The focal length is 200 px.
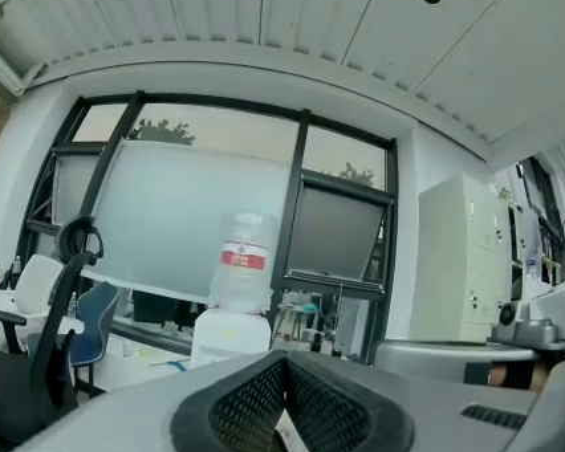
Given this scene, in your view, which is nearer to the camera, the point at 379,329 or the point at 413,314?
the point at 413,314

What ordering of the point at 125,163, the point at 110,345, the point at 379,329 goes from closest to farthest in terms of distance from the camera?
the point at 110,345, the point at 379,329, the point at 125,163

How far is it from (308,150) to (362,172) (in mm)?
548

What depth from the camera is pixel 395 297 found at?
4.482 ft

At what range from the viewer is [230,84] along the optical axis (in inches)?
64.05

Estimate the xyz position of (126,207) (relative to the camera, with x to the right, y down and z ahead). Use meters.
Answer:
(-1.304, -0.189, 1.446)

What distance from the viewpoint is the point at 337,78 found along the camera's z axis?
1545mm

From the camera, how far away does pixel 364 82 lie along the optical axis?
5.150ft

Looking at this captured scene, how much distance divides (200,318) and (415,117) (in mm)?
2317

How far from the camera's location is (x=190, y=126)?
172.2 cm

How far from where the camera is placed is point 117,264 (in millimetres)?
1323

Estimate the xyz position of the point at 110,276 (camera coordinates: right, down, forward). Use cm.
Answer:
(-139.6, 36.9, 129.2)

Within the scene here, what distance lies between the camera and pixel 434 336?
0.901m

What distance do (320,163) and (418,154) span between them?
87.4 centimetres

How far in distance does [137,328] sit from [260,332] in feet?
4.319

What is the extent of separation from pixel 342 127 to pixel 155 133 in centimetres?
178.8

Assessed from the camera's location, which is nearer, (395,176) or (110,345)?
(110,345)

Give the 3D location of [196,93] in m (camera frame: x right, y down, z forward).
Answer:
(-0.830, -1.332, 1.744)

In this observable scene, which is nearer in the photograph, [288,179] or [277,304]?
[277,304]

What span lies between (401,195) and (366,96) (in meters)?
0.934

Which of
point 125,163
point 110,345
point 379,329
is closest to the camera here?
point 110,345

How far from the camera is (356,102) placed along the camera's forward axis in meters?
1.591

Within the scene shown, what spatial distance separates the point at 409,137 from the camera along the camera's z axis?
5.405 ft
